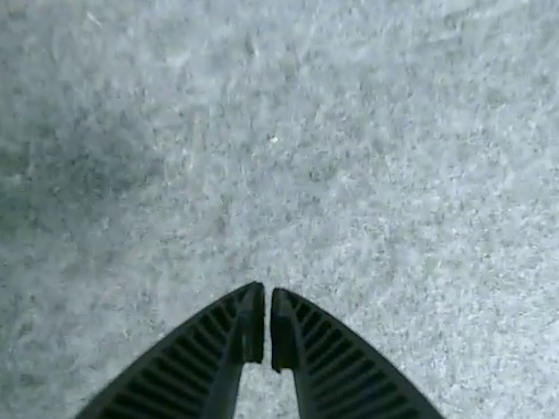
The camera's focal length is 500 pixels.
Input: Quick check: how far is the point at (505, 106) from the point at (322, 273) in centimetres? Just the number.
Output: 10.3
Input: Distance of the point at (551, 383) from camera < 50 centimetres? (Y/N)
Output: Y
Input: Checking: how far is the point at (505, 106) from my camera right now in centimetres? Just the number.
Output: 20.0
